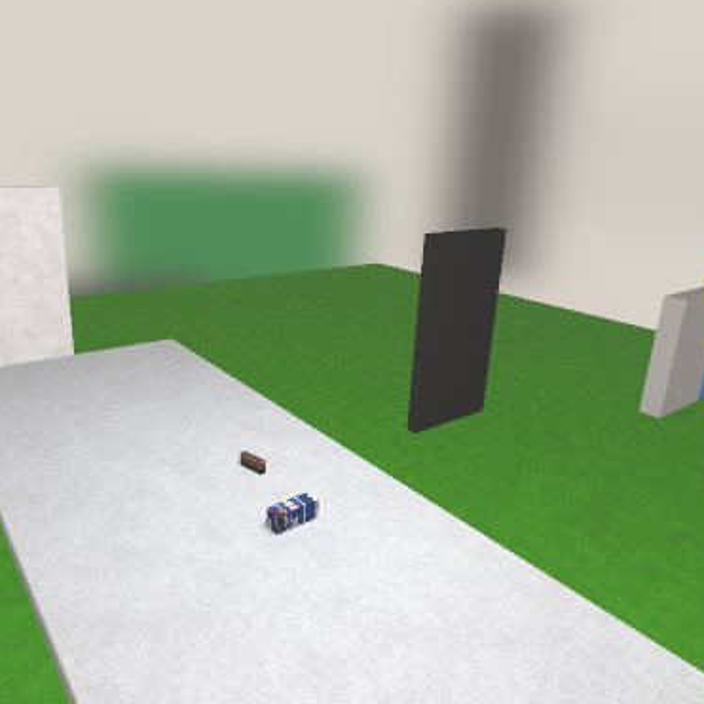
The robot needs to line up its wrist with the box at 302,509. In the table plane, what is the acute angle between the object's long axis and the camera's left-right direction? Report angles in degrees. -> 42
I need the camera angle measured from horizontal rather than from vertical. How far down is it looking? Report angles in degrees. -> 19
